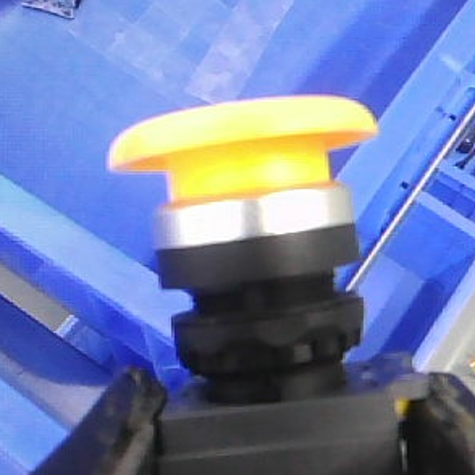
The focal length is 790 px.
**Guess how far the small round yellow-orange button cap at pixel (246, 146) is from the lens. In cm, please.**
The camera is 10.7 centimeters from the small round yellow-orange button cap at pixel (246, 146).

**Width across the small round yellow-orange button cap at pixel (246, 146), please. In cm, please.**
My estimate is 1.2 centimeters.

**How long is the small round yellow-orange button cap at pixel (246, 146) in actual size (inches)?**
About 1.5 inches.

